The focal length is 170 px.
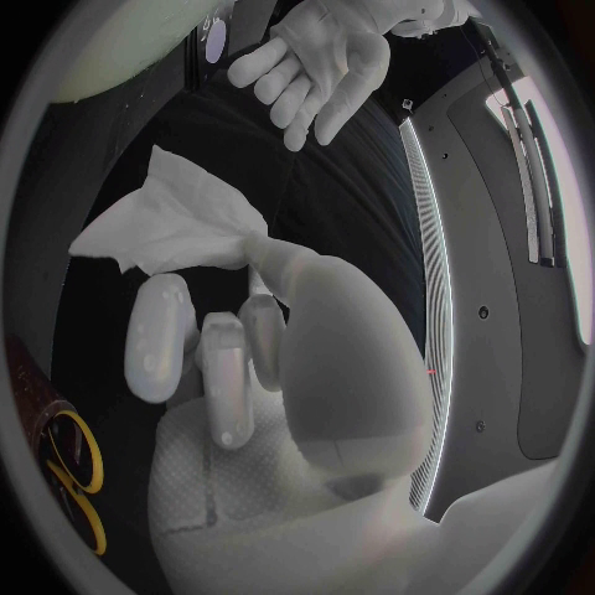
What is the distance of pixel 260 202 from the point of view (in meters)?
0.58

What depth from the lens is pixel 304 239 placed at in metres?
0.66

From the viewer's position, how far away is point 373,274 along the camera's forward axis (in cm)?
84.0
